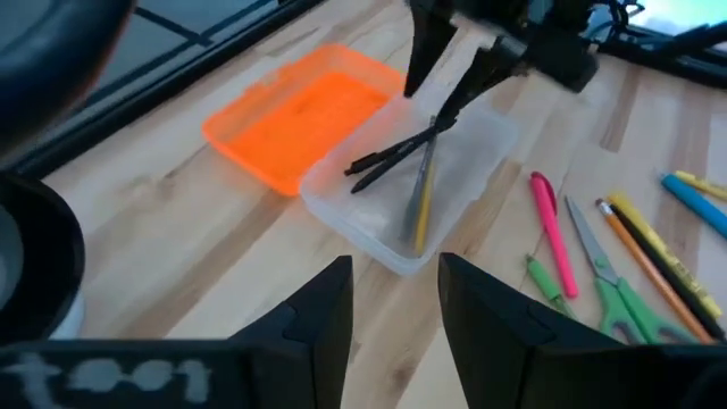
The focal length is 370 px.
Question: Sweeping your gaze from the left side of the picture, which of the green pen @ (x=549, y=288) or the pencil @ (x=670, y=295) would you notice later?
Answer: The pencil.

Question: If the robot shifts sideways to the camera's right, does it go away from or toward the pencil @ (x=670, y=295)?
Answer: Toward.

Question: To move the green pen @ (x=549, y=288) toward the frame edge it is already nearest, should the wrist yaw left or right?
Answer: Left.

